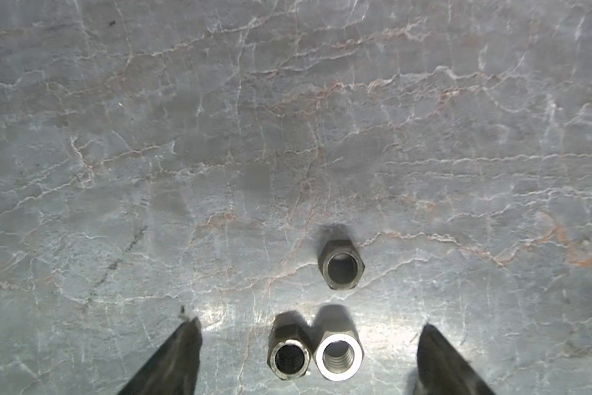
camera-to-silver nut near (339,355) distance ... 16.2 cm
sideways alignment to the silver nut near (339,355) ... right: 1.7 cm
wrist cam up-down from the tool axis to the black nut near (290,355) ... down: 6.4 cm
gripper lateral delta to the black nut near (290,355) ... left: 0.8 cm
